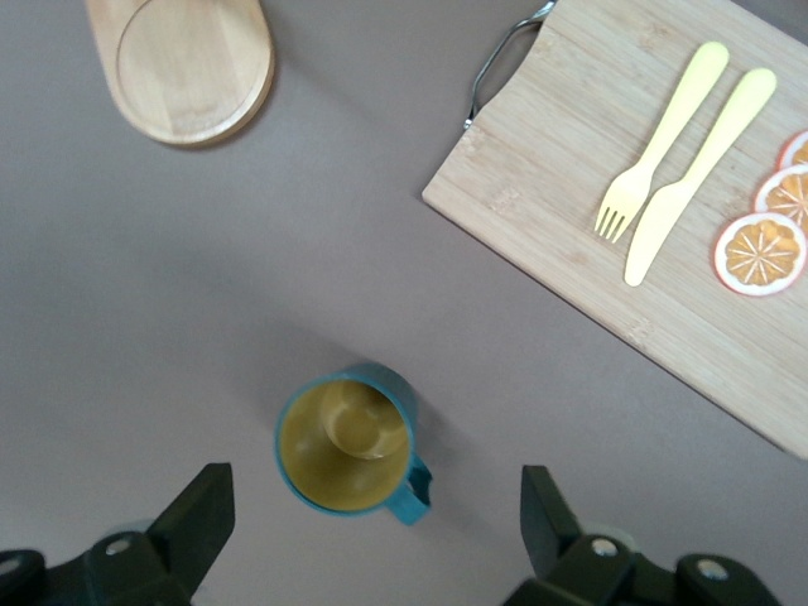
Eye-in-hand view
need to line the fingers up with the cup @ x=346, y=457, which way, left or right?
The cup @ x=346, y=457? left.

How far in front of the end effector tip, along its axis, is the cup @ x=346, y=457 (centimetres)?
Still 19.8 cm.

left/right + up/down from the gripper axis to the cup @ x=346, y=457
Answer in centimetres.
It's 3.6 cm left and 6.8 cm down.

